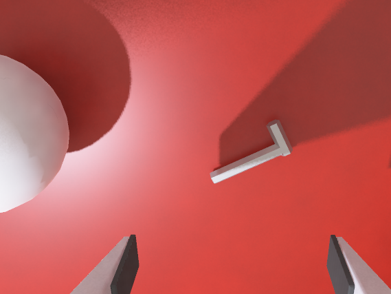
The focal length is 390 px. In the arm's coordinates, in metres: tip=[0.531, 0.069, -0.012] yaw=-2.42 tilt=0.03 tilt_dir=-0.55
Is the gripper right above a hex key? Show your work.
Hex key: at (258, 156)
Spot straight below the gripper: (234, 184)
Offset right in the image ≈ 0.012 m
Offset up in the image ≈ 0.020 m
Image right, in the arm's axes = (cos(yaw), sin(yaw)) = (cos(-2.42), sin(-2.42)) = (-0.751, -0.661)
Image up, in the arm's axes = (-sin(yaw), cos(yaw)) = (0.661, -0.751)
Move = offset right × image right + offset up × image up = 0.012 × (-0.751, -0.661) + 0.020 × (0.661, -0.751) = (0.004, -0.023) m
Goal = tip + move = (0.531, 0.069) + (0.004, -0.023) = (0.535, 0.046) m
Distance to move = √(0.004² + (-0.023)²) = 0.023 m
Lined up (within 0.02 m)? 0.023 ≥ 0.02, so no
